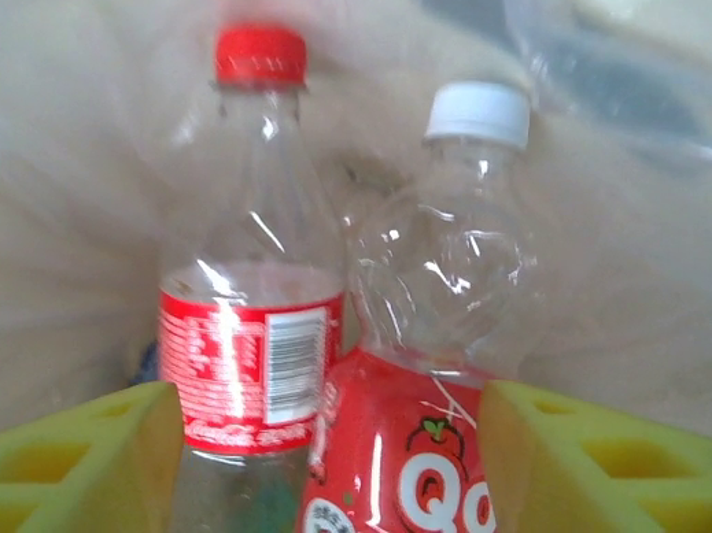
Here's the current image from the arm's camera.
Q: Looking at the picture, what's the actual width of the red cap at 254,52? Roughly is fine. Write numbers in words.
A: seventeen millimetres
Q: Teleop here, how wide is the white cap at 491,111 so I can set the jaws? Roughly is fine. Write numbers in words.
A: fifteen millimetres
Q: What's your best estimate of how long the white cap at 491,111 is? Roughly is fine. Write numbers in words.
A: twenty-eight millimetres
